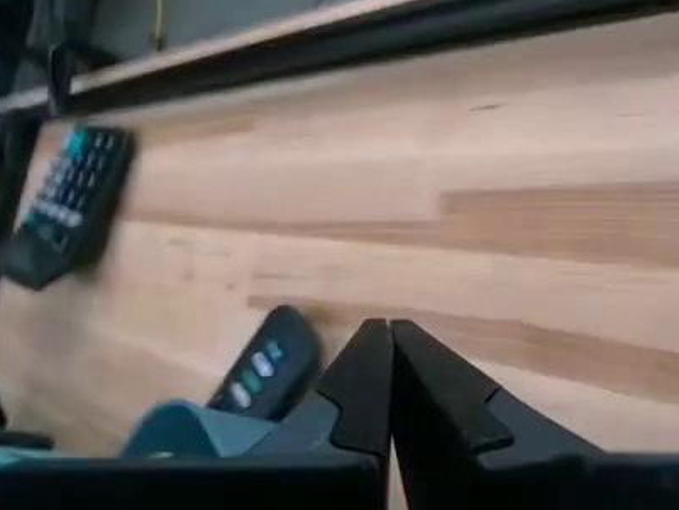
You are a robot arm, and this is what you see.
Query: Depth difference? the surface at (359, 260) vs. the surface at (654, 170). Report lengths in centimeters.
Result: 7.8 centimetres.
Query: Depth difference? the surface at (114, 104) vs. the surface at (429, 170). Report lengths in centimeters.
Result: 22.6 centimetres.
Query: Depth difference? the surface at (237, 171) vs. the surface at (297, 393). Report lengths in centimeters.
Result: 8.5 centimetres.
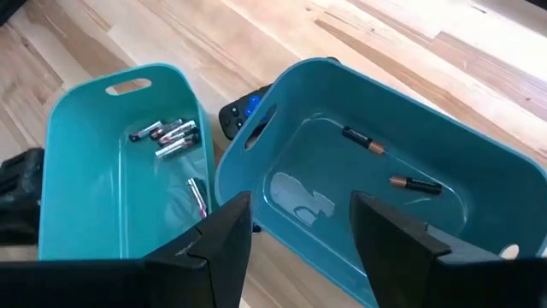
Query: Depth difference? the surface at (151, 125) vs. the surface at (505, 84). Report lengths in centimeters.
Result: 6.2 centimetres.
